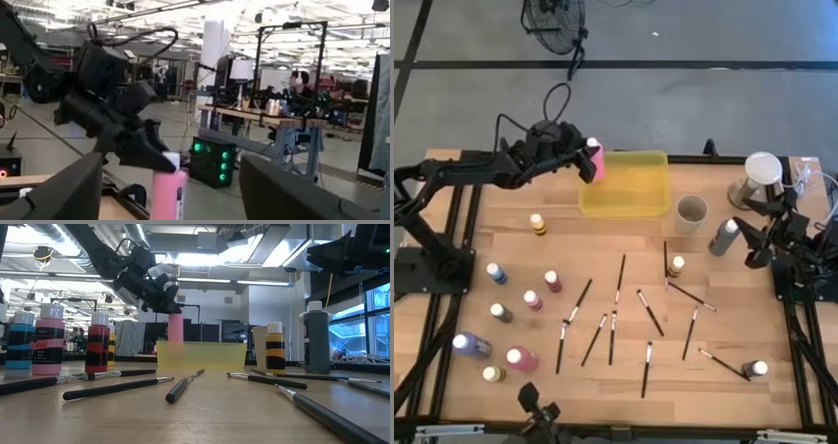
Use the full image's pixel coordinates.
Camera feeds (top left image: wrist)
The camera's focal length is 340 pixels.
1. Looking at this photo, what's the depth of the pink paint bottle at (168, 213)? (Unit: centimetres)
approx. 50 cm
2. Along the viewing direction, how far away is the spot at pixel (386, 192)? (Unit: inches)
approx. 114 in
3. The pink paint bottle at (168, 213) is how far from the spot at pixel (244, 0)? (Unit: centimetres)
approx. 550 cm
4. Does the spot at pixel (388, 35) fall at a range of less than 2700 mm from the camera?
no
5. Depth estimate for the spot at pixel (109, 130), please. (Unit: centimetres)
approx. 48 cm
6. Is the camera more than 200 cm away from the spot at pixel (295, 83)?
yes
